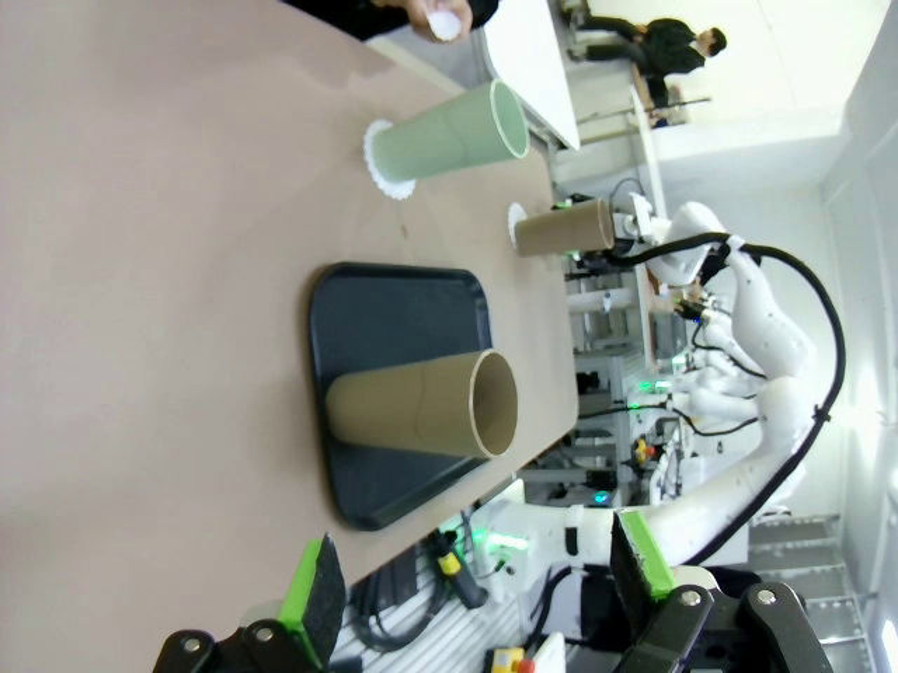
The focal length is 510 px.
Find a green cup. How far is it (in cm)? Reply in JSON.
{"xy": [479, 129], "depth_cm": 46.9}
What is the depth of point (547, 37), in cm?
125.0
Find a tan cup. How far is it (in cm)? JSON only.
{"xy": [451, 405], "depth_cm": 36.6}
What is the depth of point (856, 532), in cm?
313.5
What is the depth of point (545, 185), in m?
1.039
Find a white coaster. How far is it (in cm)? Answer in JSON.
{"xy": [397, 189], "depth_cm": 57.8}
